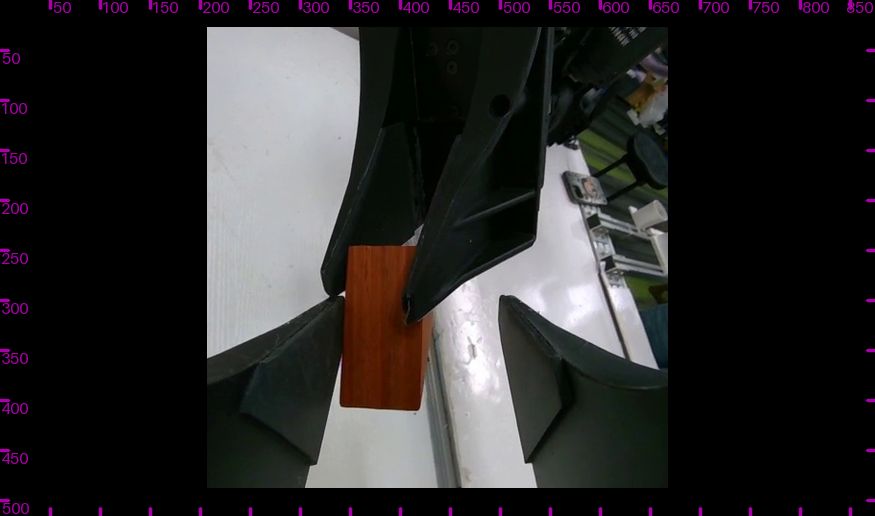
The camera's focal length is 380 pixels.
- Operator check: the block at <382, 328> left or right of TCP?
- Confirmed: left.
